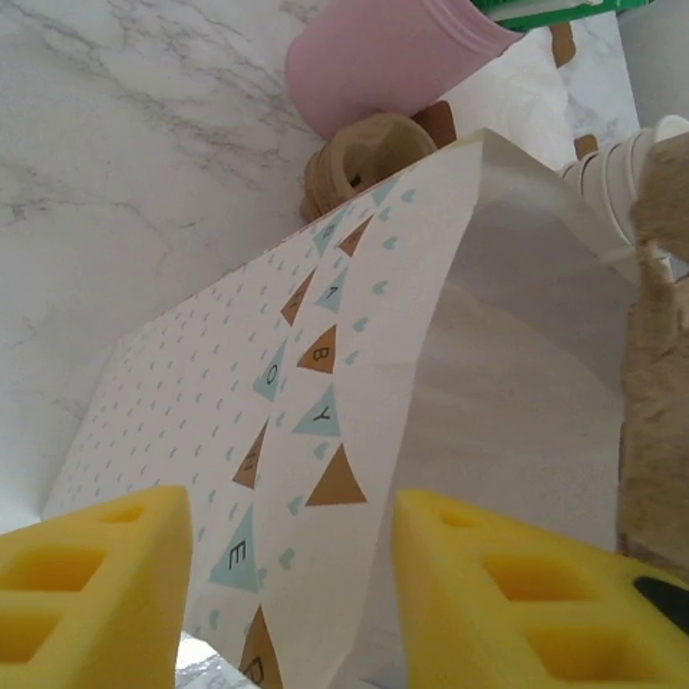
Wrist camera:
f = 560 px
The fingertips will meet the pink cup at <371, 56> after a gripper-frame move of 48mm right, 58mm up and 352mm forward.
